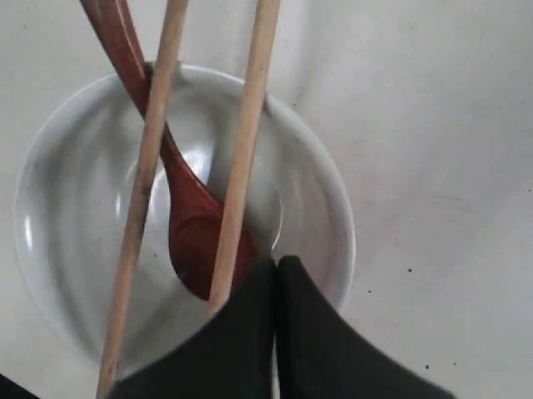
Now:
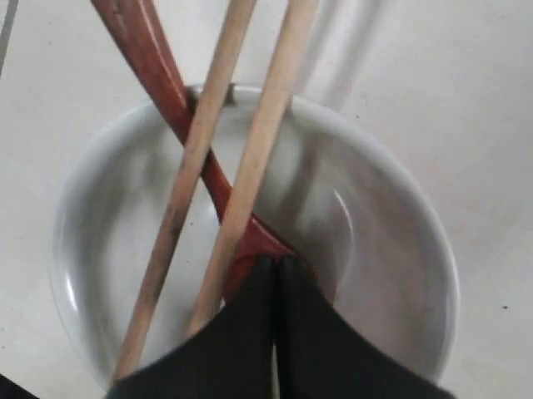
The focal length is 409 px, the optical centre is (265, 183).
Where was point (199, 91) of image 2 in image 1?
[154, 66]
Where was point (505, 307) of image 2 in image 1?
[409, 270]
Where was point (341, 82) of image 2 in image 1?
[279, 75]
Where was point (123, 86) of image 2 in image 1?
[89, 67]
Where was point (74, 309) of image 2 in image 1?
[33, 257]
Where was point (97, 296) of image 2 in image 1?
[56, 248]
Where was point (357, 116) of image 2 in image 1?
[292, 104]
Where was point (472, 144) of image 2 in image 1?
[383, 131]
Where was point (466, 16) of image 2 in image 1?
[379, 26]
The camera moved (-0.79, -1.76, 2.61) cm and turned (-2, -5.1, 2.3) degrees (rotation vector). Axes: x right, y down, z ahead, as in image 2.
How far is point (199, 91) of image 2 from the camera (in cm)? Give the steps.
Same point in image 1: (154, 66)
Lens distortion: small
Corrected for the turn = (154, 66) rotated by (2, 5.1, -2.3) degrees = (187, 57)
Disparity in y = 57 - 91 = -34 px
Pixels from centre = 57 - 183 = -126 px
Depth = (focal length * move down - pixels from centre * move ahead) / disparity = (409 * (-1.76) - (-126) * 2.61) / (-34) = (-719.84 - (-328.86)) / (-34) = -390.98 / (-34) = 11.5 cm
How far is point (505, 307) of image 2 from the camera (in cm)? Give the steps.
Same point in image 1: (409, 270)
Lens distortion: small
Corrected for the turn = (409, 270) rotated by (2, 5.1, -2.3) degrees = (453, 251)
Disparity in y = 251 - 307 = -56 px
Pixels from centre = 251 - 183 = 68 px
Depth = (focal length * move down - pixels from centre * move ahead) / disparity = (409 * (-1.76) - 68 * 2.61) / (-56) = (-719.84 - 177.48) / (-56) = -897.32 / (-56) = 16.0 cm
